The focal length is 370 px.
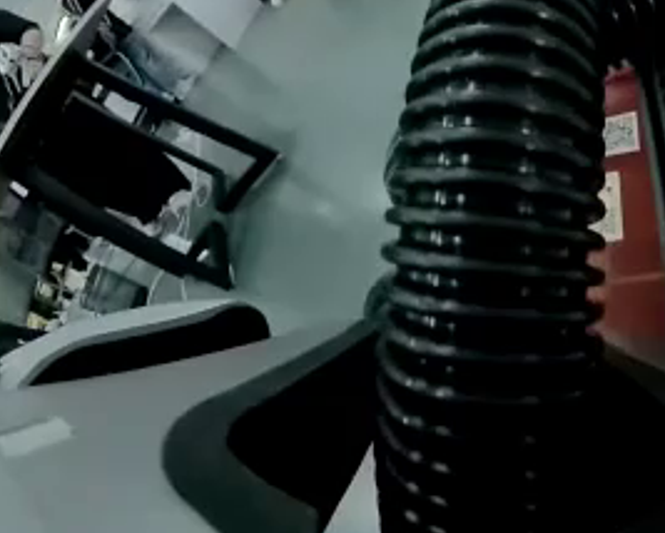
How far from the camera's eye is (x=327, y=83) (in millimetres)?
1311

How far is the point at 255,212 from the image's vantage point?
1351 mm

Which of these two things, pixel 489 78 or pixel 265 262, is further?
pixel 265 262

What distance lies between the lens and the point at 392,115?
3.121 feet

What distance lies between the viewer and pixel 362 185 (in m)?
0.955

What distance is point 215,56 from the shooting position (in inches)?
122.92

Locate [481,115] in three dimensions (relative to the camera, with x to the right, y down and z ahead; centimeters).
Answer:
(2.6, -2.6, 5.9)

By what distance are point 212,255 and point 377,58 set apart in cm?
86.5

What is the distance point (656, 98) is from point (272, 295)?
3.471ft

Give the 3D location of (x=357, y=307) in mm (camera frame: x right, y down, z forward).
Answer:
(51, 87, 836)

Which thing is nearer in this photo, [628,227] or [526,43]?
[526,43]

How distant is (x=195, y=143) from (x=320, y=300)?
5.729 feet

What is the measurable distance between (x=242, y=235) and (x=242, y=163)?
411 mm

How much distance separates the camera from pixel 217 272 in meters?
1.281

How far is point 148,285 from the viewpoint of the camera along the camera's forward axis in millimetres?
1973

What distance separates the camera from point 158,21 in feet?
9.036

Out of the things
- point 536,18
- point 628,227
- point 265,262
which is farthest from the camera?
point 265,262

